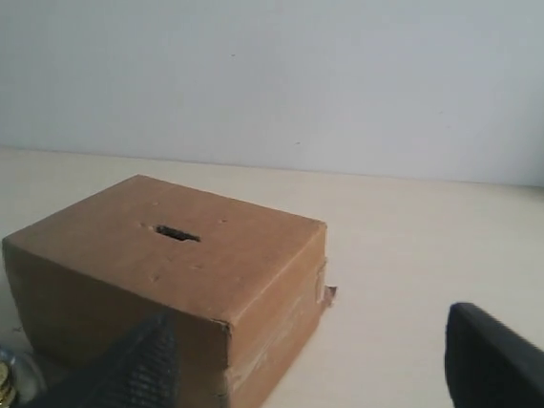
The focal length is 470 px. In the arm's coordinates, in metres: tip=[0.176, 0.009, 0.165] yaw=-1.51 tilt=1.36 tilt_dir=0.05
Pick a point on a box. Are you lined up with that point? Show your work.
Box: pixel (172, 287)
Where the gripper would land if it went straight down: below the image
Gap right in the image ≈ -0.076 m
Gap up in the image ≈ 0.137 m
Image right, in the arm's axes = (cos(yaw), sin(yaw)) = (cos(-1.51), sin(-1.51)) = (0.061, -0.998)
Image up, in the arm's axes = (-sin(yaw), cos(yaw)) = (0.998, 0.061)
Move = gap right × image right + gap up × image up = -0.076 × (0.061, -0.998) + 0.137 × (0.998, 0.061) = (0.132, 0.084) m
New position = tip + move = (0.176, 0.009) + (0.132, 0.084) = (0.308, 0.093) m
Length of the move = √(0.132² + 0.084²) = 0.156 m
Lined up (within 0.02 m)? 0.156 ≥ 0.02, so no
